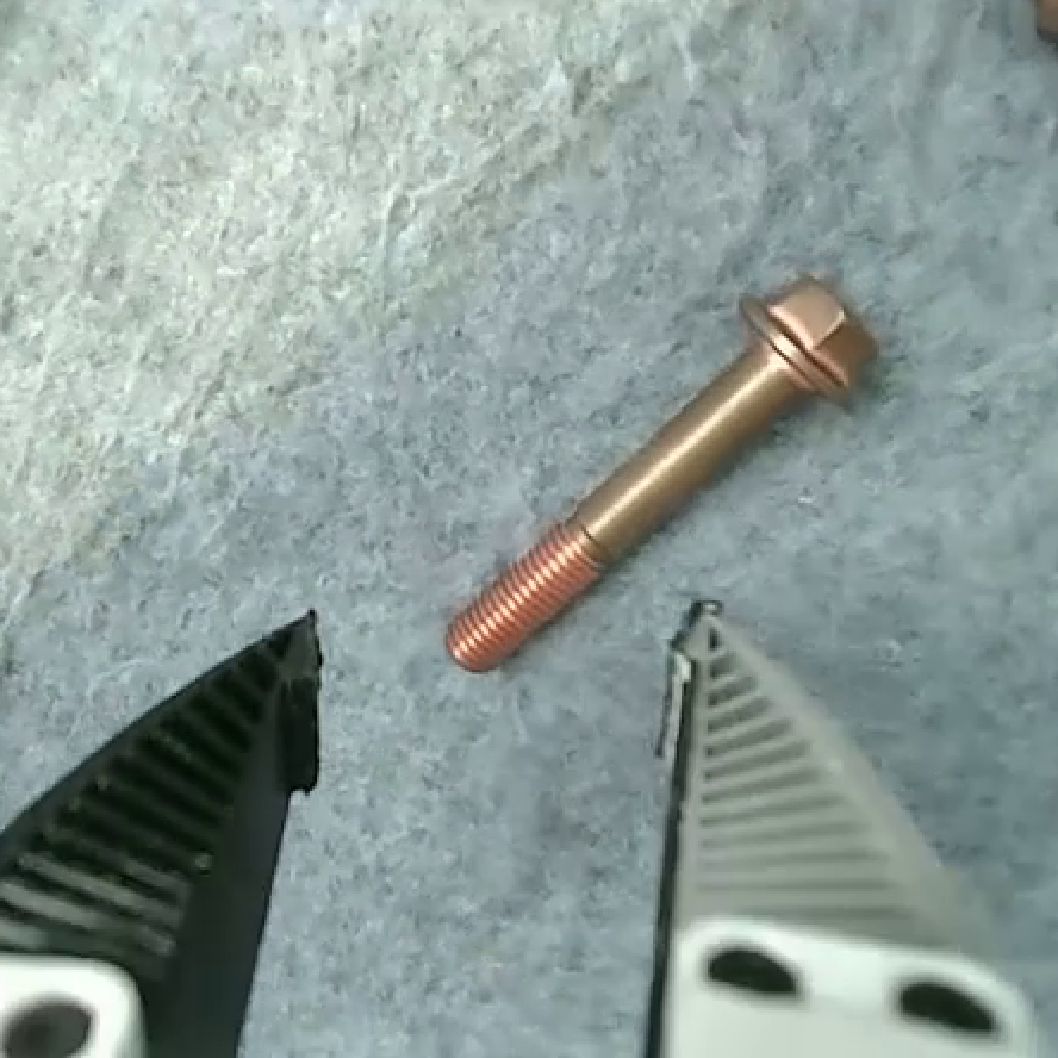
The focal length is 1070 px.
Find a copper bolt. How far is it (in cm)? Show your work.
Location: (806, 349)
Opposite edges: (493, 581), (844, 310)
Apparent size = √((844 − 493)² + (581 − 310)²) = 443 px
Physical size ≈ 6.2 cm
Distance from the camera = focal length × physical size / apparent size = 1070 × 6.2 / 443 = 15.0 cm
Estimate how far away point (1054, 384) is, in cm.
14.8
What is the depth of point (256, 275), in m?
0.156
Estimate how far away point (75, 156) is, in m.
0.153
